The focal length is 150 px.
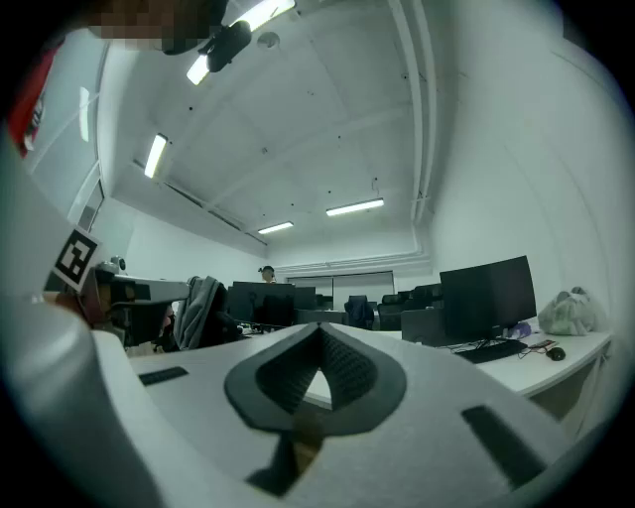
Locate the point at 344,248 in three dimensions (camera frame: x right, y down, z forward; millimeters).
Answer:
(742, -74, 4171)

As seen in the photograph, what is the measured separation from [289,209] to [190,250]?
9.457ft

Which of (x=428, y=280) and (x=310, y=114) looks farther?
(x=428, y=280)

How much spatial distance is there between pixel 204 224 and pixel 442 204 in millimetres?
5589

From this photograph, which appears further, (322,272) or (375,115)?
(322,272)

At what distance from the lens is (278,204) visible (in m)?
3.742

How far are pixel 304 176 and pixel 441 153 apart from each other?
7.933 ft

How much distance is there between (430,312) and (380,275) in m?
3.126

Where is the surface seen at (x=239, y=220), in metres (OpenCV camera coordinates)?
(-2.557, -0.988, 4.487)

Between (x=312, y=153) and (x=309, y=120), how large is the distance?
574 millimetres

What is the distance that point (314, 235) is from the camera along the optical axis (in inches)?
188.95

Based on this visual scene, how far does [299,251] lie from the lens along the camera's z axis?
194.09 inches

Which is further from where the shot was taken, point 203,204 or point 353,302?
point 203,204

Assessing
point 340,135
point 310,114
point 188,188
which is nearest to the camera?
point 310,114

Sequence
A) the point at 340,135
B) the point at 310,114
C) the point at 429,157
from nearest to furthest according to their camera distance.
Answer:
the point at 429,157 → the point at 310,114 → the point at 340,135

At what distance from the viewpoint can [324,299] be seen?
167.63 inches

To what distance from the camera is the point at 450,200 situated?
171.6 cm

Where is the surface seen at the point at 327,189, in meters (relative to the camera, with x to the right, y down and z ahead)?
(0.207, -1.363, 3.135)

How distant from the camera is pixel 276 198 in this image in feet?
11.461

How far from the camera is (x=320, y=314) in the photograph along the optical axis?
1.077 metres

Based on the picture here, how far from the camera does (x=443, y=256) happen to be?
231.0cm

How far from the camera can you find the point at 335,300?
4.137 m

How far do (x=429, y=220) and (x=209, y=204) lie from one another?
542.5cm
